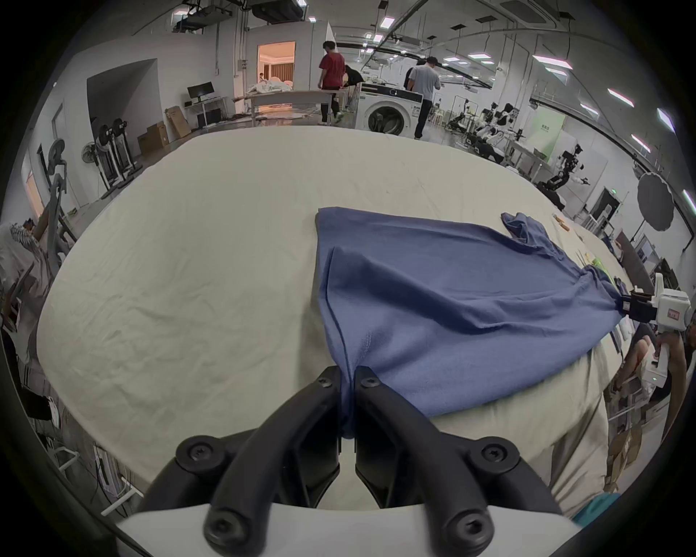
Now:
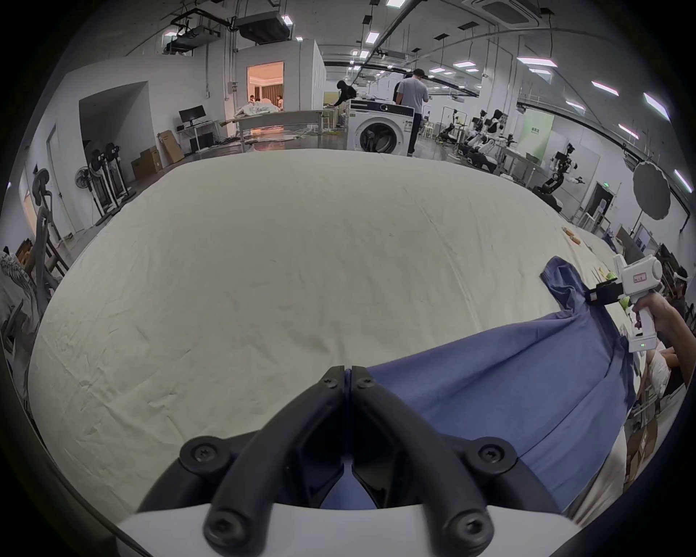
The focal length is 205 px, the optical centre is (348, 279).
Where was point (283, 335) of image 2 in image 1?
[303, 246]
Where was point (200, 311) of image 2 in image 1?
[237, 232]
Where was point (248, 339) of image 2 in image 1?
[276, 248]
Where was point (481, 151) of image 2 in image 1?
[489, 142]
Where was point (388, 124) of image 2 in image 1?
[397, 108]
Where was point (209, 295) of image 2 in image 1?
[244, 223]
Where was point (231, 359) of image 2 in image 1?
[263, 260]
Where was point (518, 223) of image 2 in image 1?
[504, 200]
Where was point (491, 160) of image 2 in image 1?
[499, 152]
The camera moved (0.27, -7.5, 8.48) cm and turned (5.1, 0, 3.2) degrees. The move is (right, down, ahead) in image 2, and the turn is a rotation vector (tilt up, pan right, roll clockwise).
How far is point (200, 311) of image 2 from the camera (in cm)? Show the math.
Same point in image 1: (237, 232)
Lens distortion: too large to triangulate
Estimated depth ≈ 20.4 cm
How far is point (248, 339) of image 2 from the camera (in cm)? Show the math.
Same point in image 1: (276, 248)
Lens distortion: too large to triangulate
Estimated depth ≈ 19.0 cm
